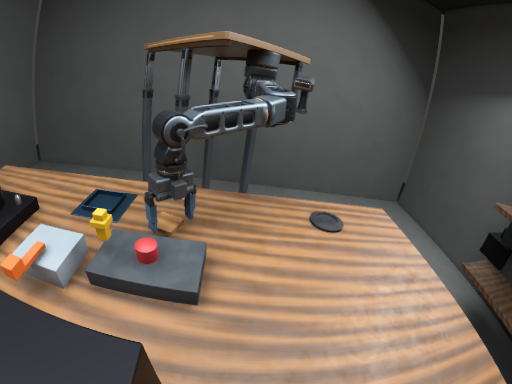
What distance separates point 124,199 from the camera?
0.65m

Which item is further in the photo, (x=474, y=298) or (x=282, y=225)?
(x=474, y=298)

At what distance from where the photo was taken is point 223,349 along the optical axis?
324 millimetres

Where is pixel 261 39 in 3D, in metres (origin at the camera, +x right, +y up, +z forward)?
(0.052, 1.437, 1.975)

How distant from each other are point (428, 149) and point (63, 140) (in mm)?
4334

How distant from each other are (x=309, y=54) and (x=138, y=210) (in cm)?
216.0

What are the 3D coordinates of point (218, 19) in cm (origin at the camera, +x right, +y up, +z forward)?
(-35.2, 162.1, 186.2)

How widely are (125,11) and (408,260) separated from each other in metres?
2.90

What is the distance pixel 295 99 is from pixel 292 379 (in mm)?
667

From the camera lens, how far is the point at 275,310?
1.350ft

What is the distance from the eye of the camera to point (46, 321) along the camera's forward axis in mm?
107

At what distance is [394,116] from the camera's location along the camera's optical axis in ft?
7.70

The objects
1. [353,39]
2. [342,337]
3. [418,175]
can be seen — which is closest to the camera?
[342,337]

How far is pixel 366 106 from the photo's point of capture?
2.30m

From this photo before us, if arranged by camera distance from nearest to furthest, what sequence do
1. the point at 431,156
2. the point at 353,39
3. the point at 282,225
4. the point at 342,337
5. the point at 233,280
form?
the point at 342,337
the point at 233,280
the point at 282,225
the point at 353,39
the point at 431,156

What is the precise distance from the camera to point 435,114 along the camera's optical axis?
7.019 ft

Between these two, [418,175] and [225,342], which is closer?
[225,342]

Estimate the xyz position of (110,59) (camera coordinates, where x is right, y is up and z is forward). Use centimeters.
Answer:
(-150.3, 136.8, 192.9)

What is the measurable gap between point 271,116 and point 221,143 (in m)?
1.90

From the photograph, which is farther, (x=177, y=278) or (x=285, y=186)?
(x=285, y=186)

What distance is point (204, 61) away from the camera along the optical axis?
6.709ft

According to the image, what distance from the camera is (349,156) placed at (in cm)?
254.8

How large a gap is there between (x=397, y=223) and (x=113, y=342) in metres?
2.75
